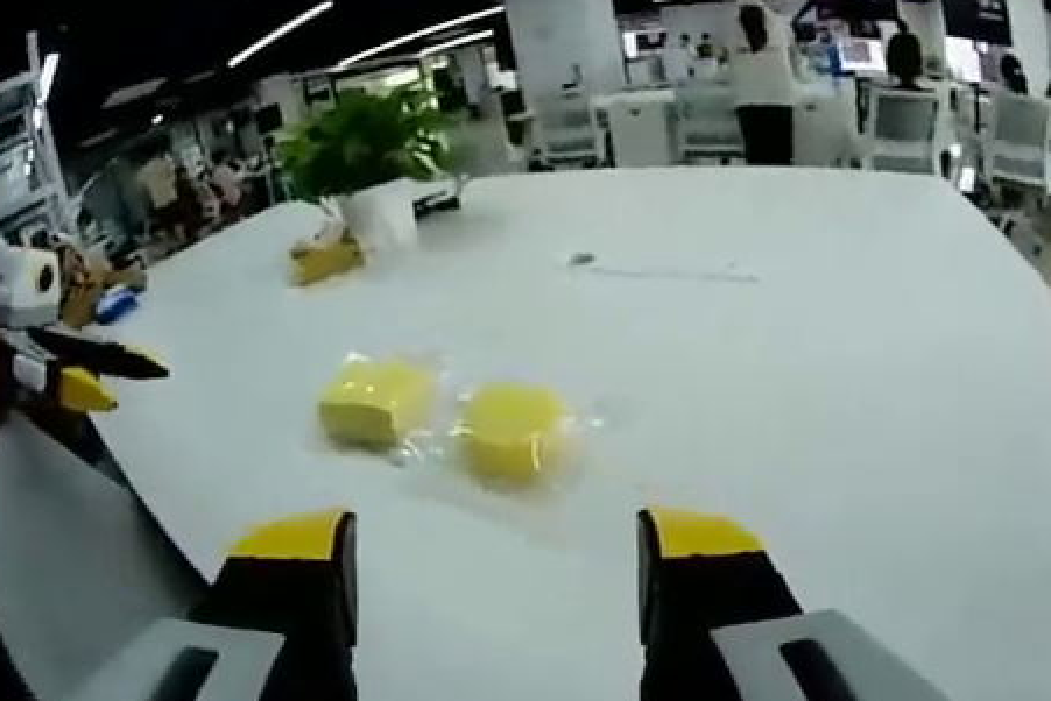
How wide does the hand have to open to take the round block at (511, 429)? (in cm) approximately 7.7 centimetres
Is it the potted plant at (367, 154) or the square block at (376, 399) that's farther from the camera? the potted plant
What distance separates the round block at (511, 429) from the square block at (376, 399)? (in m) approximately 0.128 metres
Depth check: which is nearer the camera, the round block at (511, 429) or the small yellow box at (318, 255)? the round block
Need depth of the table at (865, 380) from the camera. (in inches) approximately 12.9 inches
